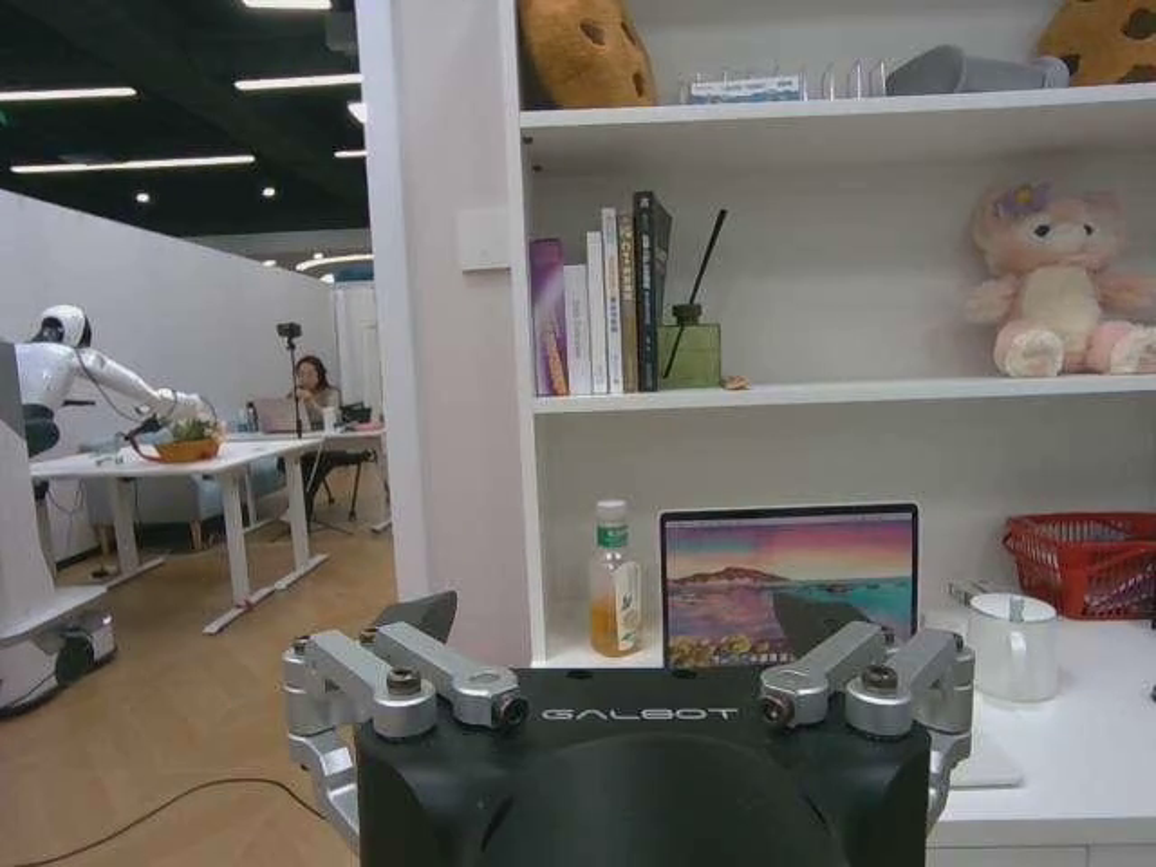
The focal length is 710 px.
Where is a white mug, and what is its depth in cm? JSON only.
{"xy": [1014, 627], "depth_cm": 76.9}
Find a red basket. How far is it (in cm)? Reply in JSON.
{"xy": [1081, 560], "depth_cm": 96.5}
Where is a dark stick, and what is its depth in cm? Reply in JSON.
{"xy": [719, 217], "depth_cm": 99.1}
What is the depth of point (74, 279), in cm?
430.1
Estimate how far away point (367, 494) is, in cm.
615.8
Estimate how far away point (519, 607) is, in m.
1.181
